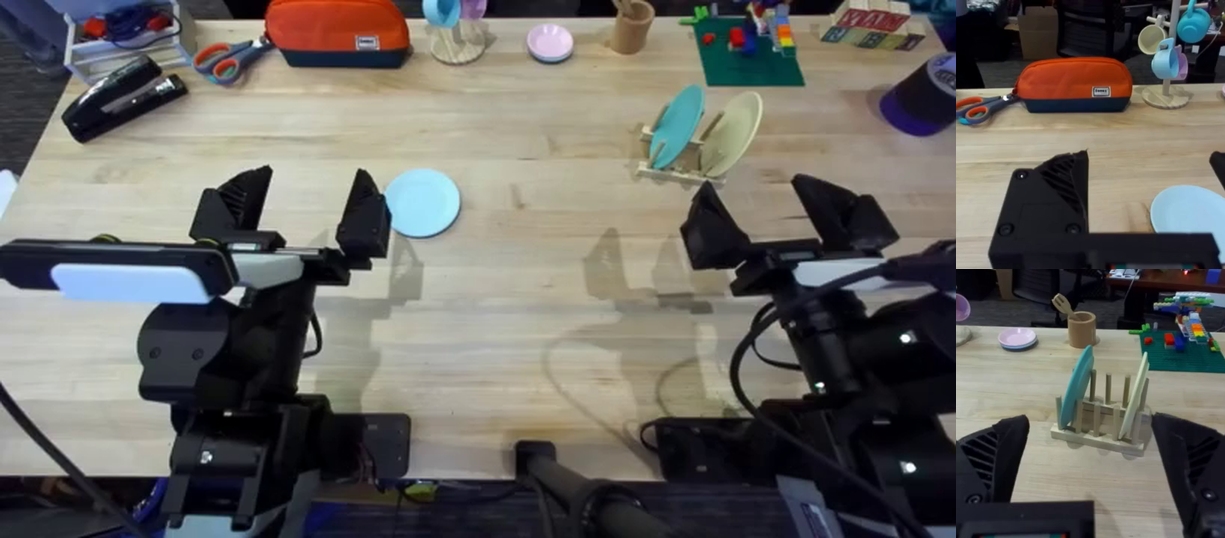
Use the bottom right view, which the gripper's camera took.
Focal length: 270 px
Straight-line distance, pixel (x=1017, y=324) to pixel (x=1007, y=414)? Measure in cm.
242.3 cm
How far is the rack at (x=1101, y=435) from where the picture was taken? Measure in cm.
36.8 cm
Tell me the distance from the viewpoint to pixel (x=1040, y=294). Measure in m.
1.921 m
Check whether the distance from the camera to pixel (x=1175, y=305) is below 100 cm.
yes
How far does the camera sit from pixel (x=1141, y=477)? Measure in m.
0.333 m
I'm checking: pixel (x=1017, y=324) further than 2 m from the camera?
yes
